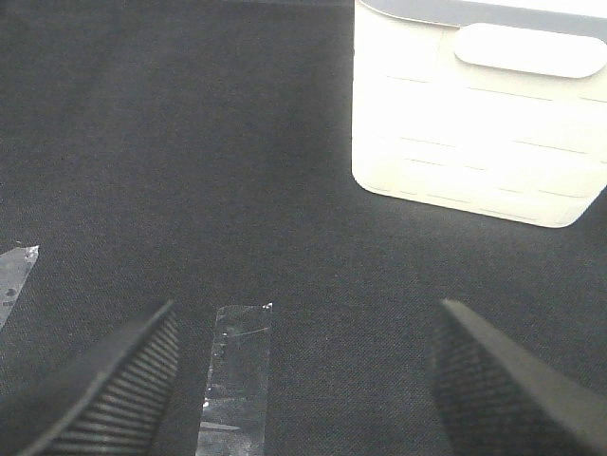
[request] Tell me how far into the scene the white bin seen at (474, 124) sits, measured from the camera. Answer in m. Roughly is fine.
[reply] 0.35 m
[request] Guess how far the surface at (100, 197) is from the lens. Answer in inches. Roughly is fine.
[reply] 17 in
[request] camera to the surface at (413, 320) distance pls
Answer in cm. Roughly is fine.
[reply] 37 cm
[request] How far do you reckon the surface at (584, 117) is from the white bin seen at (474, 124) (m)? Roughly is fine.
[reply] 0.07 m
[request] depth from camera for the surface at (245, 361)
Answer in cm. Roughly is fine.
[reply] 34 cm
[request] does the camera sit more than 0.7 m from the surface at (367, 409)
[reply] no
